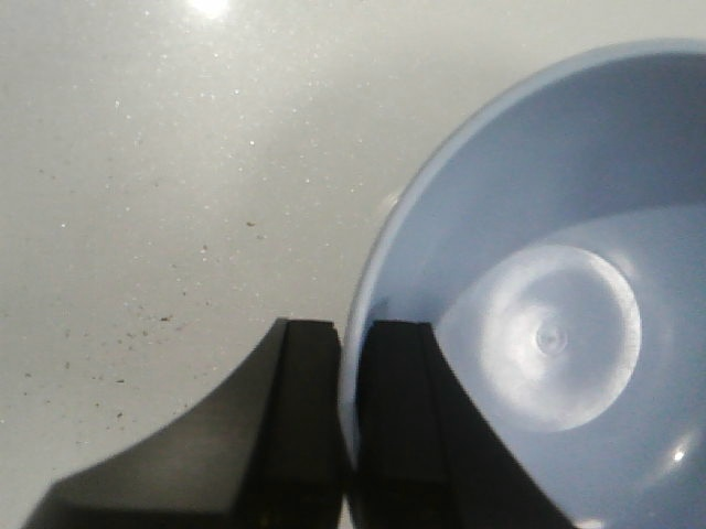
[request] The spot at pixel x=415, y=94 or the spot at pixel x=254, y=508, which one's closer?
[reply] spot at pixel x=254, y=508
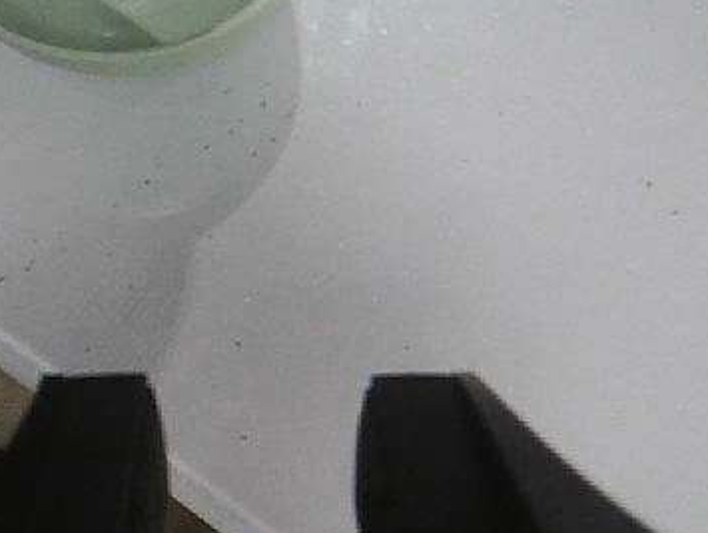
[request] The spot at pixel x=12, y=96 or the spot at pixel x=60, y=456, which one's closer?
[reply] spot at pixel x=60, y=456
